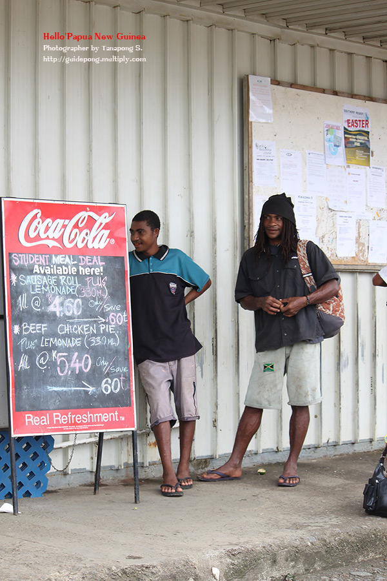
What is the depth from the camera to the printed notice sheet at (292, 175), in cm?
627.3
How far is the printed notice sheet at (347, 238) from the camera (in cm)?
653.9
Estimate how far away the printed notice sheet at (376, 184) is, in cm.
675.0
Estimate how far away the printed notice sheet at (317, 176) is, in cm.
641.4
